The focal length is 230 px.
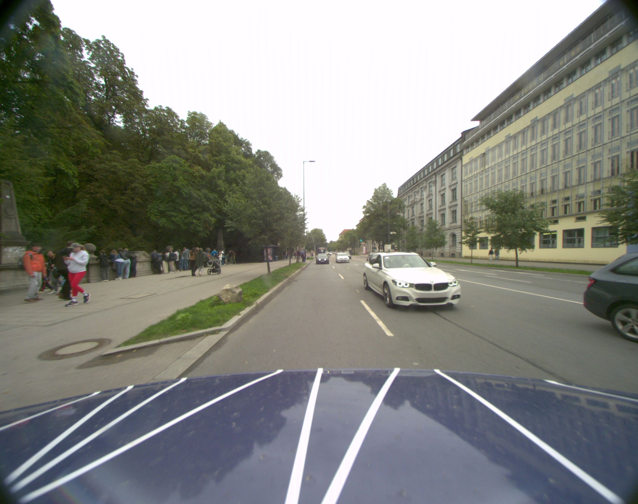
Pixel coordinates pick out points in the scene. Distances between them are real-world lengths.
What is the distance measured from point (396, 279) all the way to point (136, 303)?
8008 millimetres

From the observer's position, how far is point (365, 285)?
8.98 meters

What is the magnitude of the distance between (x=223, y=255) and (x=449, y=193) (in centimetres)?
4351

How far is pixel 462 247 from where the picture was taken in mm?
41202

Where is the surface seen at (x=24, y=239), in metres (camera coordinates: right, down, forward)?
(-12.18, -0.52, 9.51)

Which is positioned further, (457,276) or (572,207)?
(572,207)

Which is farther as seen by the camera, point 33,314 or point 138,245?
point 138,245

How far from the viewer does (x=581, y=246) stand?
22.1 m

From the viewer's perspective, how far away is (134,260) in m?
13.3

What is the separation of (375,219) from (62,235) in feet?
193

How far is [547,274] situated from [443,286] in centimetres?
499

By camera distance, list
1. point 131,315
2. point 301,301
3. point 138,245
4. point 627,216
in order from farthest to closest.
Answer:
1. point 138,245
2. point 627,216
3. point 301,301
4. point 131,315

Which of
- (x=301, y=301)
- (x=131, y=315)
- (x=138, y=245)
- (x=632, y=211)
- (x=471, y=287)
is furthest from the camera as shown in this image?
(x=138, y=245)

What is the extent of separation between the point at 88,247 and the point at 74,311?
6880mm

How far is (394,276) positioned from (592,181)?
28012mm

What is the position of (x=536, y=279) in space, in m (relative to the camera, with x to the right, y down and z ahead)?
(4.90, 0.62, 5.06)

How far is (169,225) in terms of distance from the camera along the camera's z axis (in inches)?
830

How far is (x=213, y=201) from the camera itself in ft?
75.3

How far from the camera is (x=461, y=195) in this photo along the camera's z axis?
4133 cm

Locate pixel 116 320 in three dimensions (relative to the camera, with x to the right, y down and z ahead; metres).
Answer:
(-4.86, 1.66, 5.47)

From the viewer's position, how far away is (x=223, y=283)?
451 inches

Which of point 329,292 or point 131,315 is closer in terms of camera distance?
point 131,315

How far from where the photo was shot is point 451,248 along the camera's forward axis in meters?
44.9
